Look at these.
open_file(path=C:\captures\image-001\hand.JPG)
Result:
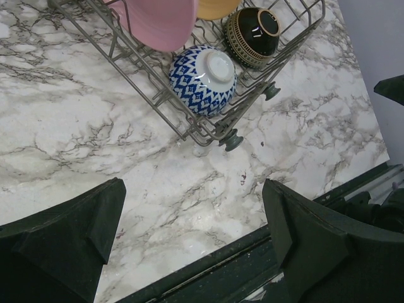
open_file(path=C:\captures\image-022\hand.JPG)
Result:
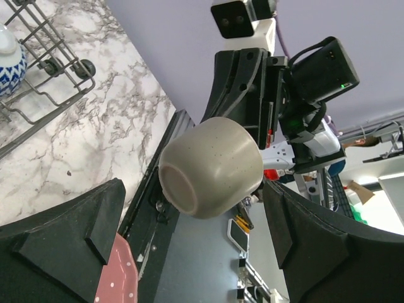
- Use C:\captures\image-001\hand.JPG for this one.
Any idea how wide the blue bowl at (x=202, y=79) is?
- ~10.5 centimeters.
